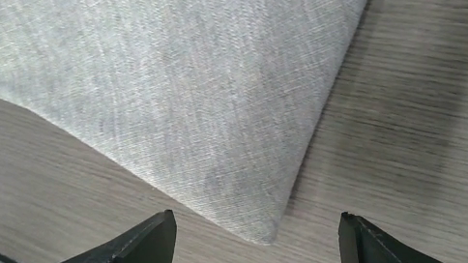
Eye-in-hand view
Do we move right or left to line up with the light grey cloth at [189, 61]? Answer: Left
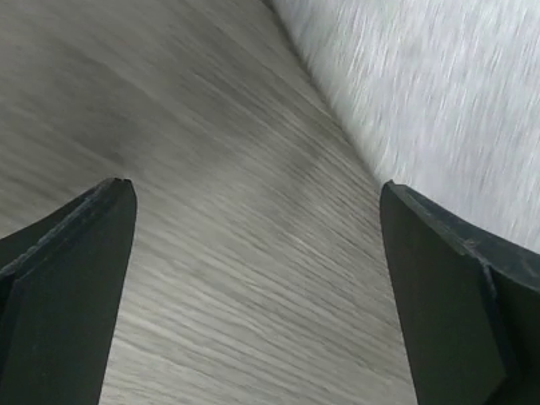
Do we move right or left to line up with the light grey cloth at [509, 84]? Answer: Right
